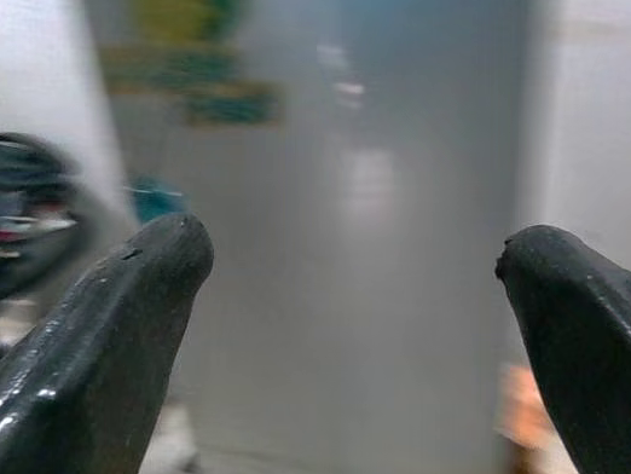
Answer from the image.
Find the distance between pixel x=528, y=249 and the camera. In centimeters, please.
About 9.0 cm
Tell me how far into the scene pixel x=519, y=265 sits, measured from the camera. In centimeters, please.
About 9.2 cm
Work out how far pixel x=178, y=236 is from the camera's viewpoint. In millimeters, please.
About 90 mm
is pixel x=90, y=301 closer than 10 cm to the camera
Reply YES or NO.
YES
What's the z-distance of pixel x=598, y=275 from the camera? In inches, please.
About 3.1 in
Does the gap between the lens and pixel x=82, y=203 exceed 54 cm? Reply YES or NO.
YES
